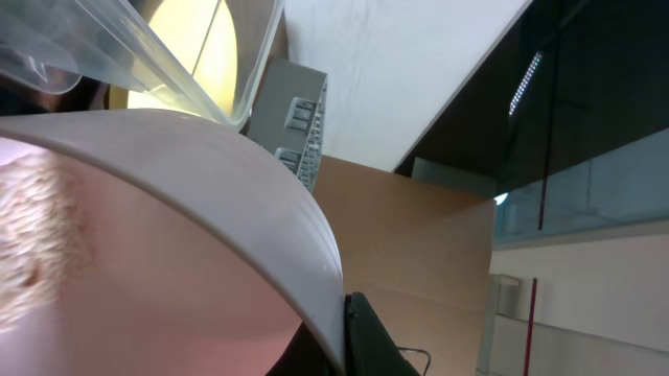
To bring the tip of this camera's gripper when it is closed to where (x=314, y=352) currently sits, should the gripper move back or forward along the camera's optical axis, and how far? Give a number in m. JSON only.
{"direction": "back", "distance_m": 0.032}

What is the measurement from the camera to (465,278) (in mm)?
1203

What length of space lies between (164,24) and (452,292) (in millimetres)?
1183

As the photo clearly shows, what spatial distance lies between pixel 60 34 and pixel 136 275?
0.414 feet

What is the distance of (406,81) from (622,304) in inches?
53.93

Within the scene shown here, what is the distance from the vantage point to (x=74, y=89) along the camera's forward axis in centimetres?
19.4

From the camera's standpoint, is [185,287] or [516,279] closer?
[185,287]

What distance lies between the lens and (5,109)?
14.1cm

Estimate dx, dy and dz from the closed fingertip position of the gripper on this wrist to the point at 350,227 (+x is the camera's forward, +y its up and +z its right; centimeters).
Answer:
(110.4, -10.2, 4.8)

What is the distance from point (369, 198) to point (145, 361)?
1.116m

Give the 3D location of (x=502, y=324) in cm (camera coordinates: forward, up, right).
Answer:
(199.9, -80.5, 97.9)

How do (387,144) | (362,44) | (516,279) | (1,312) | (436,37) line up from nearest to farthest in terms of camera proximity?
(1,312) → (436,37) → (362,44) → (387,144) → (516,279)

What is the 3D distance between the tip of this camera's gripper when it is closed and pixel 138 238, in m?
0.078

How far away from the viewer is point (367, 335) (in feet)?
0.217

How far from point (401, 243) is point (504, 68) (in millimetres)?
710

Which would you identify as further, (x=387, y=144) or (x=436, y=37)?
(x=387, y=144)

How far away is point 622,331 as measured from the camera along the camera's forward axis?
1.353 meters

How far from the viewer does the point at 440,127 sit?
90.4 cm

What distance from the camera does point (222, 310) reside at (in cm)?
13.5

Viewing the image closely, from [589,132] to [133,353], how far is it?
106.6cm

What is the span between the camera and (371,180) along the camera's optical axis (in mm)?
1239

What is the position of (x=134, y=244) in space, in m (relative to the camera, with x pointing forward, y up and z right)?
(0.123, -0.021, -0.074)

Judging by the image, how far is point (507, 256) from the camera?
1970mm

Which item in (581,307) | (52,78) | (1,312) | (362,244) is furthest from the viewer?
(581,307)

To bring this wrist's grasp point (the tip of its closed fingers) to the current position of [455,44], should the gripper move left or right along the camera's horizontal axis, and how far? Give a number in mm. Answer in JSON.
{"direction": "right", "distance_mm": 203}

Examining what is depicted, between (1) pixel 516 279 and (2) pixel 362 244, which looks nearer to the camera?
(2) pixel 362 244

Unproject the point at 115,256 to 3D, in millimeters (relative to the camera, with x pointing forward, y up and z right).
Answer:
(123, -25, -81)
